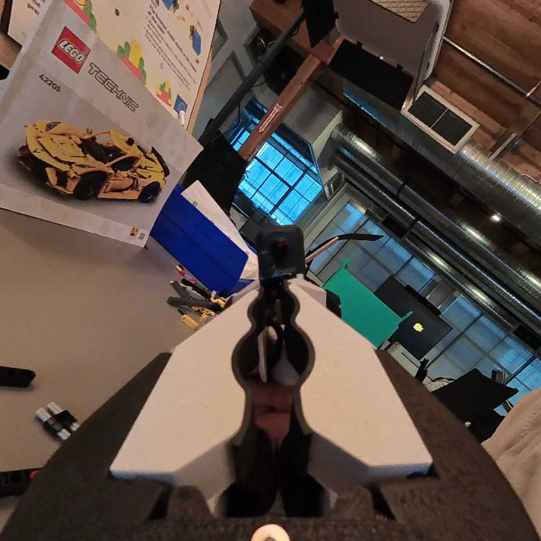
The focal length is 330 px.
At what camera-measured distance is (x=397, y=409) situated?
0.07 m

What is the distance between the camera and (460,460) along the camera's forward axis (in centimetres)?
6.0

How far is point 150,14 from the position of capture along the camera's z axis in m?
0.48

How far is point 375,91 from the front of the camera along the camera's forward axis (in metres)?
0.91

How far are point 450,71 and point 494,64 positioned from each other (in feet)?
1.65

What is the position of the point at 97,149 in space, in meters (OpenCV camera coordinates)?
(-0.198, -0.131, 0.409)

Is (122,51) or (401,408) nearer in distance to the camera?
(401,408)

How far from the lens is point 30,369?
20.2cm

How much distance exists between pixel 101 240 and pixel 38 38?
0.739 feet

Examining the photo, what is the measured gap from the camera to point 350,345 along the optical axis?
0.09 m

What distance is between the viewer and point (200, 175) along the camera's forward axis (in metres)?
1.54

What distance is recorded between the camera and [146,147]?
0.47m

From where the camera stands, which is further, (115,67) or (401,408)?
(115,67)

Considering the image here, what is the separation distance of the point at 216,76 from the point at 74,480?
235.27 inches

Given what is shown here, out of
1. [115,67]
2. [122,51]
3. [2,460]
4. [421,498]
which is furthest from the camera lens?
[122,51]

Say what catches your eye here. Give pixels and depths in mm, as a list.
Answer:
- grey table (13,287): 260 mm

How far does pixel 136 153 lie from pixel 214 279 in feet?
0.83

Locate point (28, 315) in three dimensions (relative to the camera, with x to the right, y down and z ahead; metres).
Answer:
(-0.178, 0.036, 0.244)
